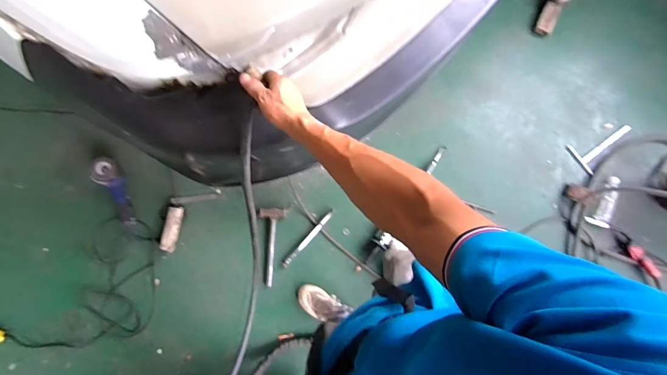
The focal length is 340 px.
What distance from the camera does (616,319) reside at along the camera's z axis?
19.2cm

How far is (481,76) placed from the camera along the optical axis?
1640 millimetres

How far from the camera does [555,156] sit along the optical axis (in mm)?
1536

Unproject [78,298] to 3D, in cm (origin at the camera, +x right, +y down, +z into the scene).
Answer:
(-104.2, 45.4, 138.3)

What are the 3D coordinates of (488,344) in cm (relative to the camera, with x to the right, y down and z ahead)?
(11.0, 11.1, 23.9)

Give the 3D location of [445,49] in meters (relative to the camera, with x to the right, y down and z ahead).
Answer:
(0.290, -0.359, 0.878)

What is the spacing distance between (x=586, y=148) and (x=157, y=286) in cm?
196.7

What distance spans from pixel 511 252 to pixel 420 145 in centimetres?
127.9

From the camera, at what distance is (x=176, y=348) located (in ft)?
4.538

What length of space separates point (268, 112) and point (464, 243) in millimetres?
340

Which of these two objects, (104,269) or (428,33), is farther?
(104,269)

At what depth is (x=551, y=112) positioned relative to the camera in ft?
5.110

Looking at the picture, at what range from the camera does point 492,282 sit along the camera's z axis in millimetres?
264

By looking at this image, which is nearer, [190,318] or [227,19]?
[227,19]

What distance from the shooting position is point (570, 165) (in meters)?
1.523

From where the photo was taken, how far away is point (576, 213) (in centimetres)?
146.7

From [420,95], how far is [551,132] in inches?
24.93

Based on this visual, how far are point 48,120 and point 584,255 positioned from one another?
7.817 feet

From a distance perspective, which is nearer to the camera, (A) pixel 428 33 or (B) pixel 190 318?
(A) pixel 428 33

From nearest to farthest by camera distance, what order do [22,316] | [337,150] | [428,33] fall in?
[337,150] → [428,33] → [22,316]

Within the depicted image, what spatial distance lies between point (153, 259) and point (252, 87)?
119.7 centimetres

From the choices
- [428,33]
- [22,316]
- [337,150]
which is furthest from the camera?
[22,316]

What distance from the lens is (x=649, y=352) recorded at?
176mm
